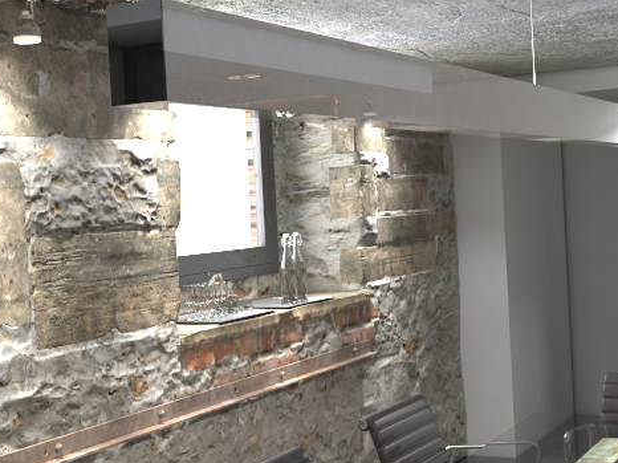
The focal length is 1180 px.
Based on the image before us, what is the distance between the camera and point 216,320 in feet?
14.7

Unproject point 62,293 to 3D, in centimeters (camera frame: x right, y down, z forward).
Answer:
(-75, 19, 353)

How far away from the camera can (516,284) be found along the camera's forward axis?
271 inches

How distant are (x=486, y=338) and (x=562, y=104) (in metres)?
4.07

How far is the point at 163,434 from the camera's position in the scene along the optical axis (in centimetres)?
401

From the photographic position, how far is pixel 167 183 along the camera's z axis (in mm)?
4057

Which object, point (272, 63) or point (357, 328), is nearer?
point (272, 63)

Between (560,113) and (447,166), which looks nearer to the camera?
(560,113)

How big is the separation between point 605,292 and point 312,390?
342 centimetres

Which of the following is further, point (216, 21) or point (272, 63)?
point (272, 63)

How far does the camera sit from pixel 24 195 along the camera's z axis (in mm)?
3384

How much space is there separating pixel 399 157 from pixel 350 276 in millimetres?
797

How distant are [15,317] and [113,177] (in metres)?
0.65

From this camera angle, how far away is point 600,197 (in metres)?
7.84

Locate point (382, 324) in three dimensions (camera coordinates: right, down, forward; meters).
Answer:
(0.35, 0.45, 5.79)

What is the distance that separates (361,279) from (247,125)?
2.99ft

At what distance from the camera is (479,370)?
6.81m

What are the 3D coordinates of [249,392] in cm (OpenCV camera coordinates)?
(-23, 61, 450)

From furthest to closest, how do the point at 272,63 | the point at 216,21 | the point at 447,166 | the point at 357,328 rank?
the point at 447,166
the point at 357,328
the point at 272,63
the point at 216,21

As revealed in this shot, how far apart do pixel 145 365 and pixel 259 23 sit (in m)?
2.59

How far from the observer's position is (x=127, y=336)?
3.83 metres

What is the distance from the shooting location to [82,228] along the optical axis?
3.63m

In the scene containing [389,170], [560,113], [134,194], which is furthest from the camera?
[389,170]
